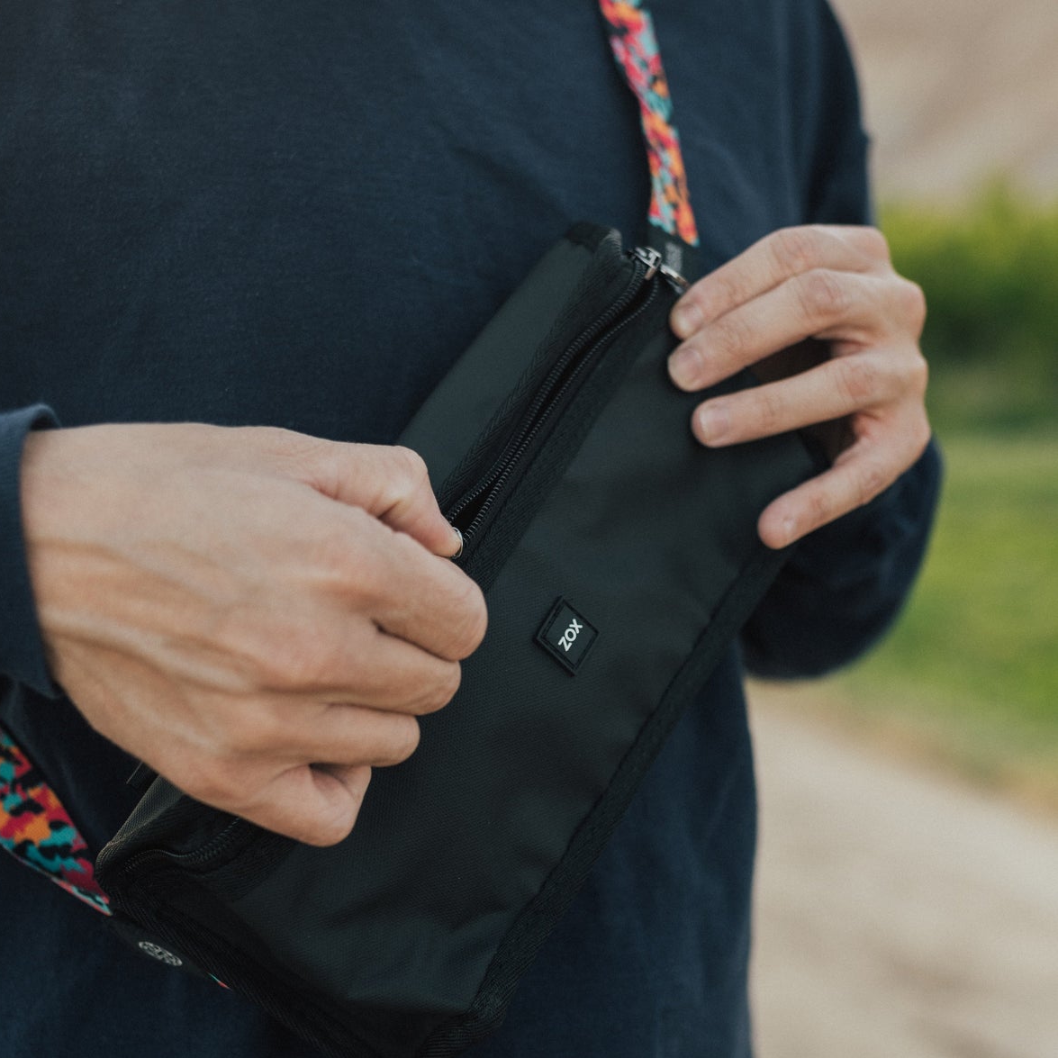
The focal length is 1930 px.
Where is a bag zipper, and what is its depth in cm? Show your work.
Position in the image: (473, 497)
Endpoints: (119, 877), (660, 257)
Size in pixels = √((660 − 119)² + (877 − 257)²) = 823 px
Real size ≈ 24.0 cm
Distance = focal length × real size ÷ size in pixels = 1930 × 24.0 ÷ 823 = 56.3 cm
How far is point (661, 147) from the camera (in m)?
0.613
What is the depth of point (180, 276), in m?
0.549
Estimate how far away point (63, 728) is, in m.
0.559
